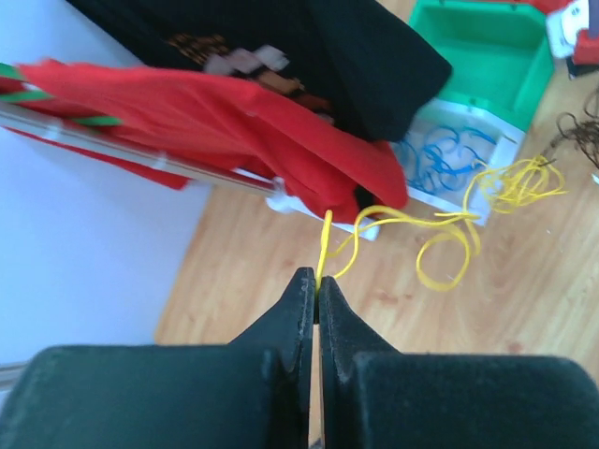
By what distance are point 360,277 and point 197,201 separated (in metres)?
0.374

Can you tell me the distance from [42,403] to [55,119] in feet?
1.360

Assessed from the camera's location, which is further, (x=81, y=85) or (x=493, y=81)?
(x=493, y=81)

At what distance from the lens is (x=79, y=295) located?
0.687 metres

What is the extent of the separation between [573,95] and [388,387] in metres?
0.559

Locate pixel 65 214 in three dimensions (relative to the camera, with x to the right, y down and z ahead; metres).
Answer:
(-0.351, -0.015, 0.620)

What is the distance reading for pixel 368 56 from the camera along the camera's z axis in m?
0.324

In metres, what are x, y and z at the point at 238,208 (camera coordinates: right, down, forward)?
(-0.112, -0.030, 0.754)

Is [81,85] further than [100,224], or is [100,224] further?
[100,224]

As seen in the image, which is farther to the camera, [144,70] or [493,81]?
[493,81]

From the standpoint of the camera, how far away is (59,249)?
63.3cm

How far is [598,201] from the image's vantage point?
0.432 meters

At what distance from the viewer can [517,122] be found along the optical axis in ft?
1.487

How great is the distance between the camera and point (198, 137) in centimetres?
41.0

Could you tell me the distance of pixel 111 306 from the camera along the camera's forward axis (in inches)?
29.22

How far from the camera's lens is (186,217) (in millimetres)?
790

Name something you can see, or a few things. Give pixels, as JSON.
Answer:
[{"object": "clear bin", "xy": [500, 140]}, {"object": "yellow cable", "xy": [439, 229]}]

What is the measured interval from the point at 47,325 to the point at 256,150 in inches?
21.40
